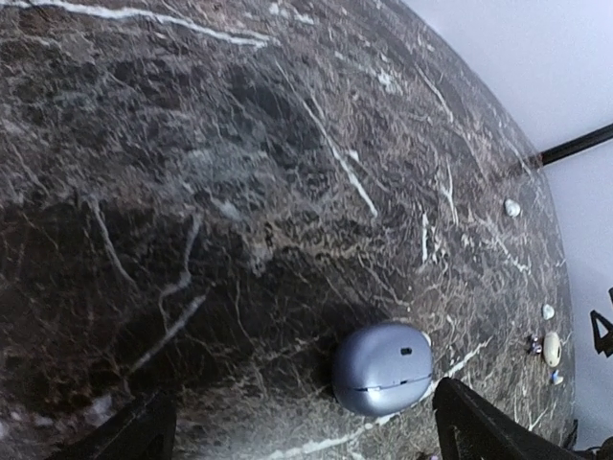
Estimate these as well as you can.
What's the distance from my viewpoint to pixel (246, 254)? I need it in centimetres. Answer in JSON.
Answer: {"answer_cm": 14}
Pick the farther one: pixel (348, 61) or pixel (442, 175). Answer in JSON.
Answer: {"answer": "pixel (442, 175)"}
Depth-wise, which is further back, pixel (214, 233) or pixel (351, 274)? Answer in JSON.
Answer: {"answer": "pixel (351, 274)"}
nearer the camera? pixel (528, 119) or pixel (403, 65)
Answer in JSON.
Answer: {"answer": "pixel (403, 65)"}
how far pixel (246, 254) from pixel (351, 274)
I need it in centimetres. Answer in JSON.
Answer: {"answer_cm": 6}
How far is it from pixel (442, 175) over to pixel (403, 65)? I need it in centimetres. Answer in JSON.
Answer: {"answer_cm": 13}
